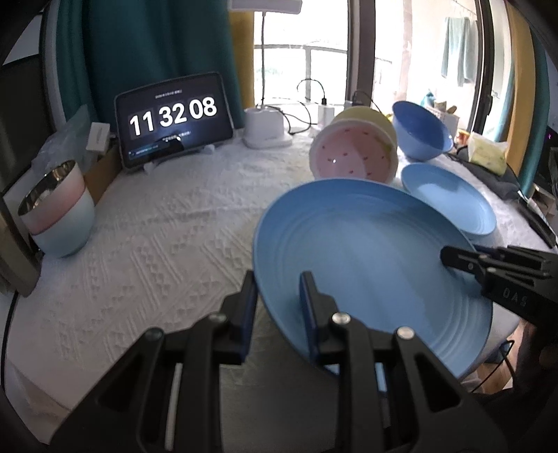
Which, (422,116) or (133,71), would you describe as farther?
(422,116)

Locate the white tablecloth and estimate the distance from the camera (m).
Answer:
[157, 244], 0.221 m

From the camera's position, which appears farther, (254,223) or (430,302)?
(254,223)

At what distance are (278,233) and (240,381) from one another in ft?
0.38

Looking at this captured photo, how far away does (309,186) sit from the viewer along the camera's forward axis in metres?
0.18

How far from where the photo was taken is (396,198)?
0.20m

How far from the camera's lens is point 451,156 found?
16.62 inches

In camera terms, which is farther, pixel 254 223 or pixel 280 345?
pixel 254 223

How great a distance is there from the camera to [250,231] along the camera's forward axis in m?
0.24

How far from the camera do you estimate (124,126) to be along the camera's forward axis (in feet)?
1.04

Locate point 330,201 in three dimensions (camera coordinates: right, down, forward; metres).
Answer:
(0.050, -0.022, 0.197)

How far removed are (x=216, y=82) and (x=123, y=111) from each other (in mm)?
212

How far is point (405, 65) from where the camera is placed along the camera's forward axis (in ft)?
4.86

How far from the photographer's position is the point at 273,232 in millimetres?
154

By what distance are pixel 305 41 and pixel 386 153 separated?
197.7 centimetres

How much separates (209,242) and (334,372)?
188 mm

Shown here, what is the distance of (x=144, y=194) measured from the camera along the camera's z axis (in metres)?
0.30

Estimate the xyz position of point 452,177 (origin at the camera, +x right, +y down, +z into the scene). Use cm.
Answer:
(34.5, -9.4, 30.9)
